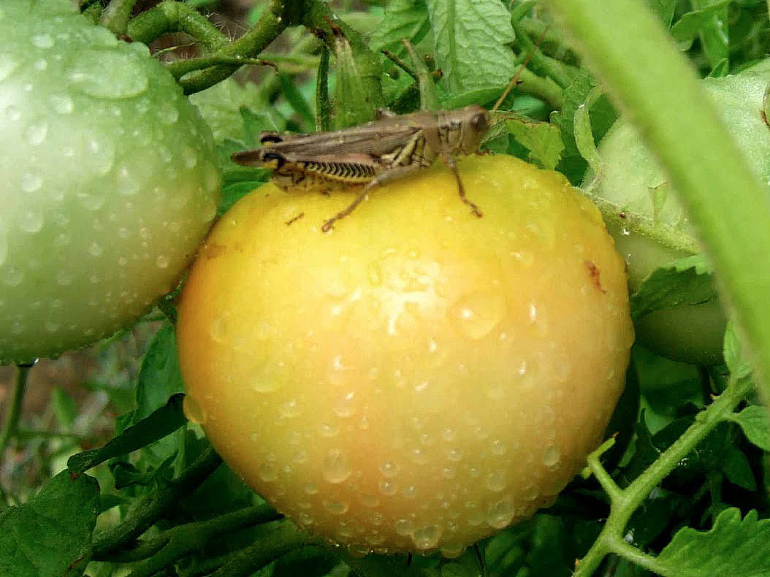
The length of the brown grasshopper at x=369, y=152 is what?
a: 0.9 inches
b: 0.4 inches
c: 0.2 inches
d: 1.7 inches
d

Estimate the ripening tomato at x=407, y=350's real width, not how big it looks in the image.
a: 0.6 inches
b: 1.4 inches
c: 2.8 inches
c

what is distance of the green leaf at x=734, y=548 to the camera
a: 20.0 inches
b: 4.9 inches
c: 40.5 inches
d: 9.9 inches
d

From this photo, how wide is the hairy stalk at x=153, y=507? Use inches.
0.2 inches

